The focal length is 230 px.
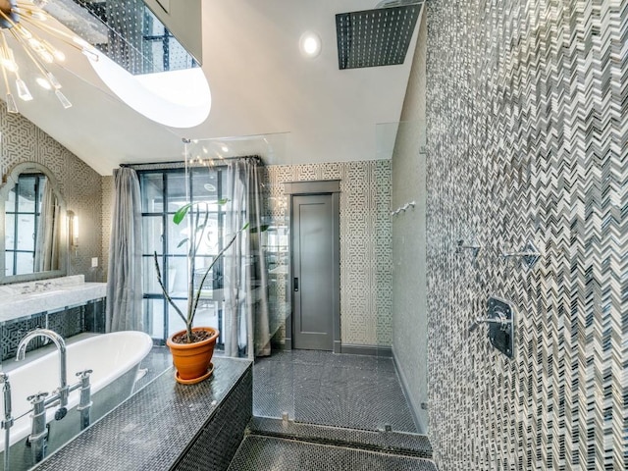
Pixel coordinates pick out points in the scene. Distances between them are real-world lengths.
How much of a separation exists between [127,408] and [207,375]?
0.40m

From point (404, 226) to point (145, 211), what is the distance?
8.87ft

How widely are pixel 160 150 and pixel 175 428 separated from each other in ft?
9.59

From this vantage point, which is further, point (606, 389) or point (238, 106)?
point (238, 106)

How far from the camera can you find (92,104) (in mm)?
2293

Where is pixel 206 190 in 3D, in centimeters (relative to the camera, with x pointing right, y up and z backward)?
(-123, 51, -267)

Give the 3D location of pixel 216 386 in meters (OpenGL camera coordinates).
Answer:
(-0.60, -0.93, -1.44)

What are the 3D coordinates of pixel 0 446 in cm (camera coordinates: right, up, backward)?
(-144, -97, -107)

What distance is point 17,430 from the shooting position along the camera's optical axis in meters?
1.15

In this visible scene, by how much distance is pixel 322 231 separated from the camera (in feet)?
10.2

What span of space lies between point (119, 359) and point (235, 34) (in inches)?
114

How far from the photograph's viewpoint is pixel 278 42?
71.9 inches

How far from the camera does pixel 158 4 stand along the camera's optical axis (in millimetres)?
1248

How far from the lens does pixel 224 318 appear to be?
9.05ft

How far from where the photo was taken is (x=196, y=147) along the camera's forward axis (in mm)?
2531

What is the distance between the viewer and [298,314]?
3105 millimetres

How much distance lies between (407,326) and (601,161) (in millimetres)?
1957

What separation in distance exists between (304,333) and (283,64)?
2.96 meters

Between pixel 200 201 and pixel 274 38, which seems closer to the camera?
pixel 274 38

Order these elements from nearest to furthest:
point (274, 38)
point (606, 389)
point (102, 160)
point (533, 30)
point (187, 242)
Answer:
point (606, 389) < point (533, 30) < point (274, 38) < point (102, 160) < point (187, 242)

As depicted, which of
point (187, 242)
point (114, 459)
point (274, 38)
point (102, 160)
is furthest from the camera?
point (187, 242)

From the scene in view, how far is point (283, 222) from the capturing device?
2727mm

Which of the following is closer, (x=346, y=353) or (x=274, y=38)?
(x=274, y=38)
